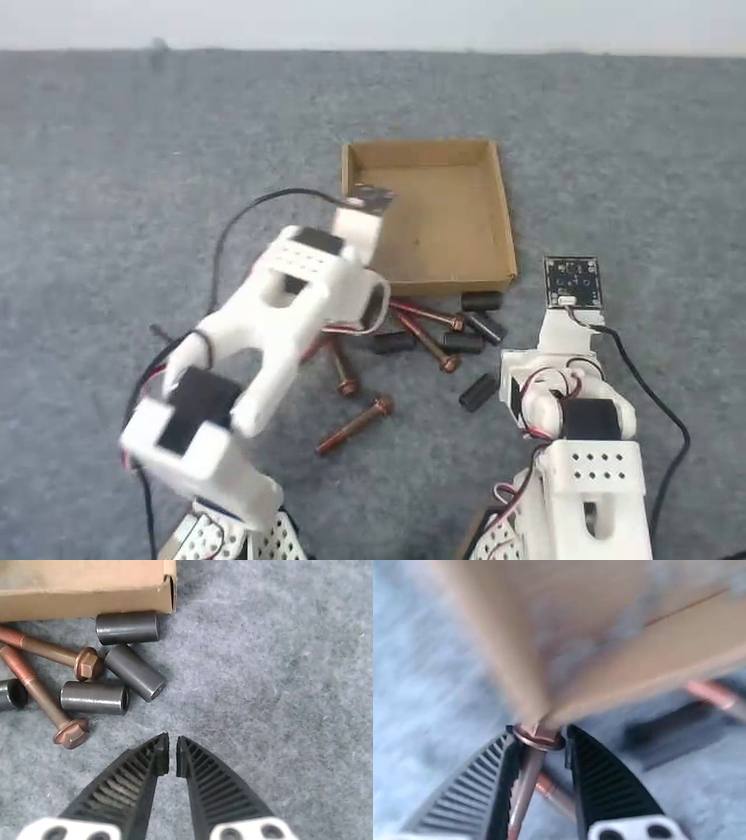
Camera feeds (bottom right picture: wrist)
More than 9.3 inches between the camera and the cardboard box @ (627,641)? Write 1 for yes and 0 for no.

0

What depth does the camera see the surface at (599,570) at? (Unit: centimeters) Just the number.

9.4

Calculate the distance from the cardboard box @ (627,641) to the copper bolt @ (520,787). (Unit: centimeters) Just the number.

7.0

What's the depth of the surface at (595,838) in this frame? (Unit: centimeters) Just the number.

7.2

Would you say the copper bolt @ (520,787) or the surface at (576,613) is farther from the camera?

copper bolt @ (520,787)

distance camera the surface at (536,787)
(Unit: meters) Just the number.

0.130

